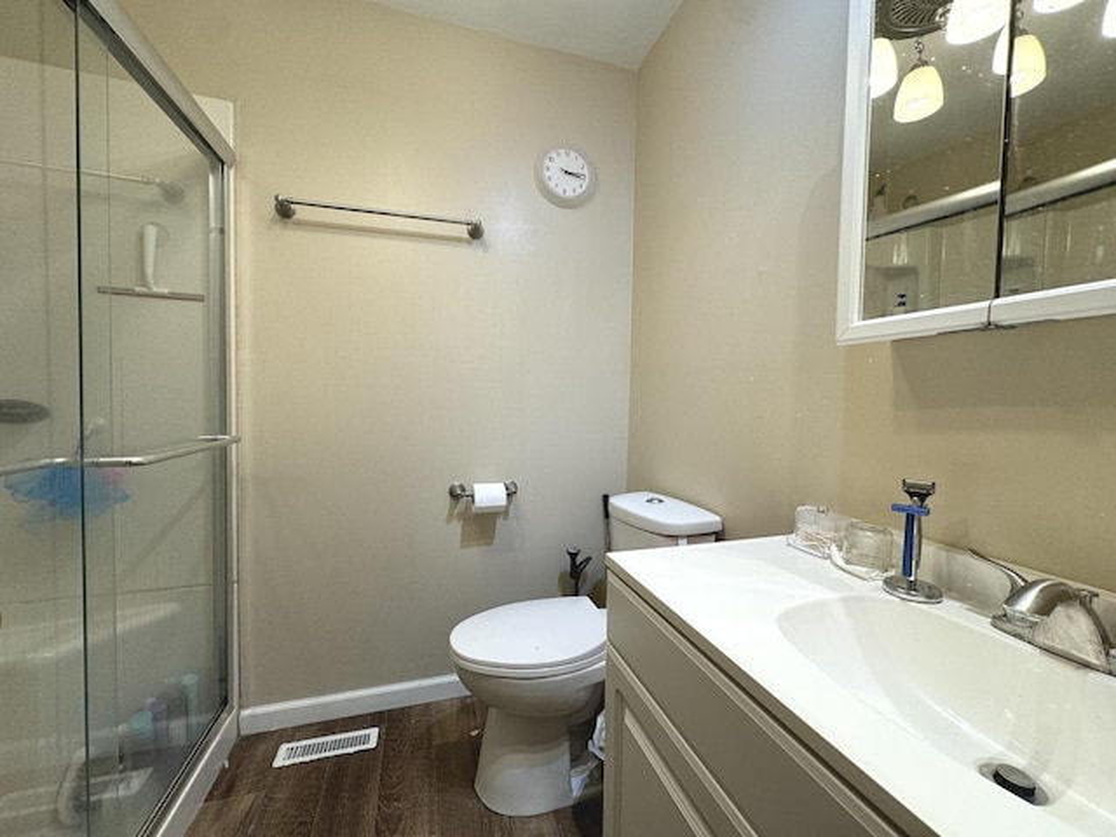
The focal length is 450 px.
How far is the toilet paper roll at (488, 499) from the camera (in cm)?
162.3
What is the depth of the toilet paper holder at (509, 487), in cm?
166.1
